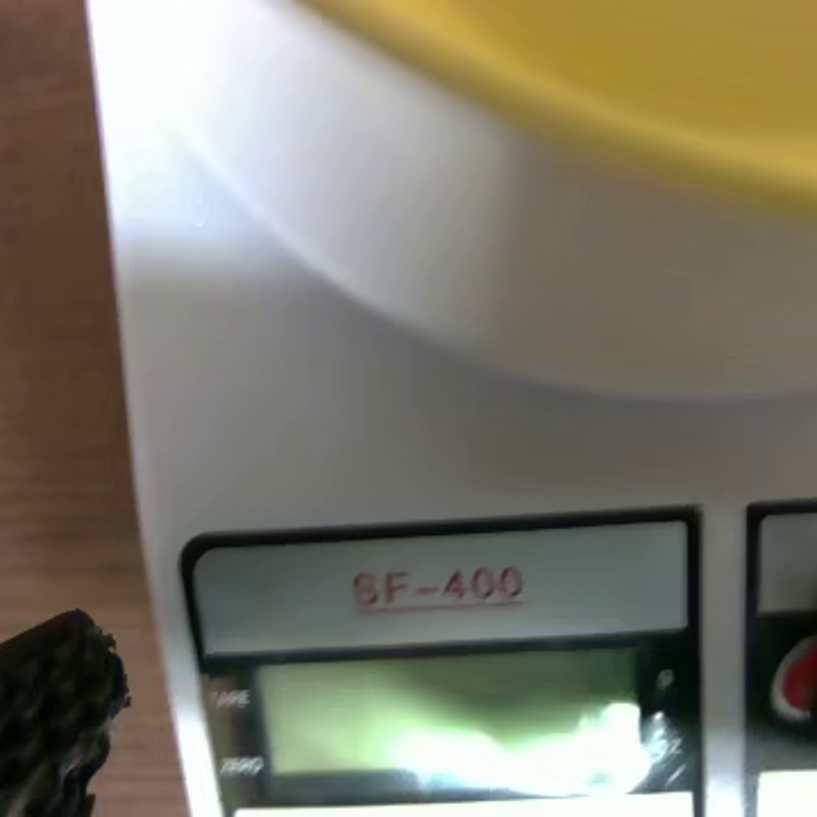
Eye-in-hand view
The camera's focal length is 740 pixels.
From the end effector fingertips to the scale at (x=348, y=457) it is three centimetres.
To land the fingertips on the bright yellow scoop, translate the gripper two centimetres right, seven centimetres up and one centimetre forward.
